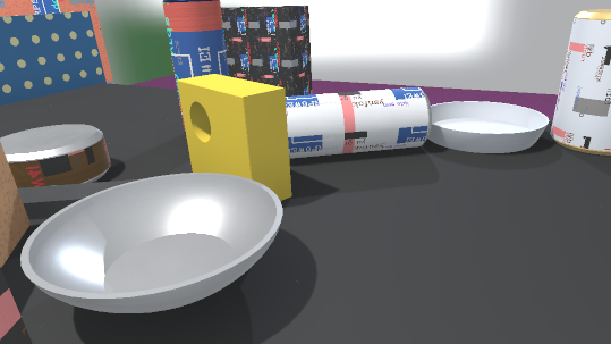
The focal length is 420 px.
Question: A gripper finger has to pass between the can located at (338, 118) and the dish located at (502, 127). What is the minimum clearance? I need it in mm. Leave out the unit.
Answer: 7

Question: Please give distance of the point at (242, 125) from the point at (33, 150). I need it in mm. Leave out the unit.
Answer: 169

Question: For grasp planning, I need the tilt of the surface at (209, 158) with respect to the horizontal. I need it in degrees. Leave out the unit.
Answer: 90

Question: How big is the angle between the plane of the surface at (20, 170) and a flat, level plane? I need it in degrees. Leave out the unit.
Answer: 90

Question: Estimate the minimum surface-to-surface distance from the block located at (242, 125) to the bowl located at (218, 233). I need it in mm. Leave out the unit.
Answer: 21

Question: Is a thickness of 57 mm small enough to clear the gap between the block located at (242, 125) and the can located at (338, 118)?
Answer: No

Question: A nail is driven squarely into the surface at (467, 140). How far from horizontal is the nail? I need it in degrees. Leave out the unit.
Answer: 21

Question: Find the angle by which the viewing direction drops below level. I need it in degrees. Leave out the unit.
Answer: 22

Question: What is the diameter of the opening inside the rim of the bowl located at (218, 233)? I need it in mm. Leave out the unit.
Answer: 112

